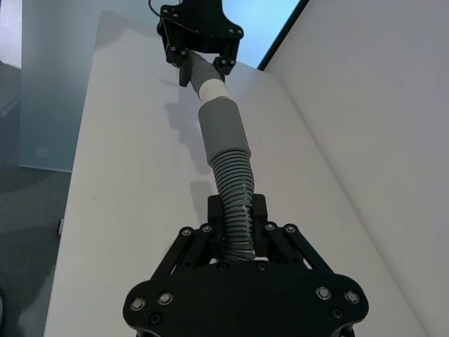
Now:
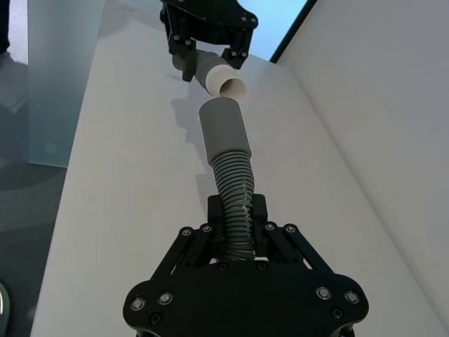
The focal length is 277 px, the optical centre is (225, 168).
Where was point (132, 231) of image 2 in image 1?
[132, 224]
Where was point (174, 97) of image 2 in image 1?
[167, 102]
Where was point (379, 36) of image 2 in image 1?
[358, 47]
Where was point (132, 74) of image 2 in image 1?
[128, 81]
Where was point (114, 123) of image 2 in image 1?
[112, 126]
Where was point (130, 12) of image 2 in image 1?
[124, 22]
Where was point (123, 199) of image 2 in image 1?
[122, 196]
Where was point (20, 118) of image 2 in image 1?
[11, 121]
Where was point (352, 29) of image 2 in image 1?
[333, 40]
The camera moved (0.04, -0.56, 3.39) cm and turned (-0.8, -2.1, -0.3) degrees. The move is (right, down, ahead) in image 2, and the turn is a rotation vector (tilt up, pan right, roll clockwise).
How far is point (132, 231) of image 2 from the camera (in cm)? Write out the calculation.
Match in image 1: (132, 224)
Lens distortion: small
With the camera's turn undone = (132, 224) rotated by (0.8, 2.1, 0.3) degrees = (143, 219)
Disparity in y = 219 - 231 = -12 px
Pixels from centre = 219 - 168 = 51 px
Depth = (focal length * move down - pixels from centre * move ahead) / disparity = (277 * (-0.56) - 51 * 3.39) / (-12) = (-155.12 - 172.89) / (-12) = -328.01 / (-12) = 27.3 cm
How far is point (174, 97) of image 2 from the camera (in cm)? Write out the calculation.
Match in image 1: (167, 102)
Lens distortion: small
With the camera's turn undone = (167, 102) rotated by (0.8, 2.1, 0.3) degrees = (178, 98)
Disparity in x = 178 - 174 = 4 px, too small to triangulate
Depth: about 44.4 cm
